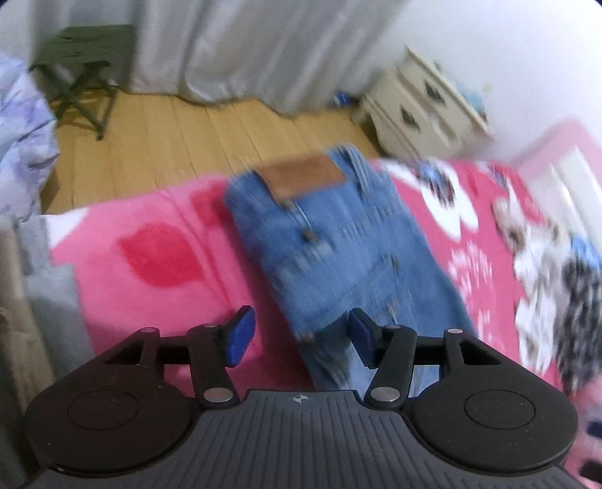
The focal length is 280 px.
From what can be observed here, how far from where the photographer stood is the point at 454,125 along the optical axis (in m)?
1.043

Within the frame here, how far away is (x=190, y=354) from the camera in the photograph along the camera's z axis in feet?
0.264

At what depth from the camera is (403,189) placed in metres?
0.360

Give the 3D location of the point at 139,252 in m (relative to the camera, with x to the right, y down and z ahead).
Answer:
(-0.099, 0.003, 0.151)

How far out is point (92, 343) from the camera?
11.1 cm

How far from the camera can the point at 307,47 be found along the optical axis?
92.7 centimetres

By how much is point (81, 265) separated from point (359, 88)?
1643 millimetres

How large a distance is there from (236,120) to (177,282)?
101.2 cm

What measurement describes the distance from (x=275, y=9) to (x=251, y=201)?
1002 mm

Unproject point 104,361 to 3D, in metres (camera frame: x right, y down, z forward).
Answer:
(-0.061, 0.035, 0.066)

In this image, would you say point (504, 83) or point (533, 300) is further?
point (504, 83)

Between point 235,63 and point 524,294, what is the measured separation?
3.938 feet

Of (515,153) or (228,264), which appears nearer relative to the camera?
(228,264)

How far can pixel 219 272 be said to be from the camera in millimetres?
177

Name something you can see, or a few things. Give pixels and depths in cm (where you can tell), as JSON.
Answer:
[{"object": "pink flowered blanket", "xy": [151, 256], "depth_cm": 15.4}, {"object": "cream nightstand", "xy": [420, 108], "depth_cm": 113.8}, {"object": "green folding stool", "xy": [83, 72]}]

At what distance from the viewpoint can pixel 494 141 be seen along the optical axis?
1.196 m

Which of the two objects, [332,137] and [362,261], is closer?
[362,261]

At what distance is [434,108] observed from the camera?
109.1 centimetres
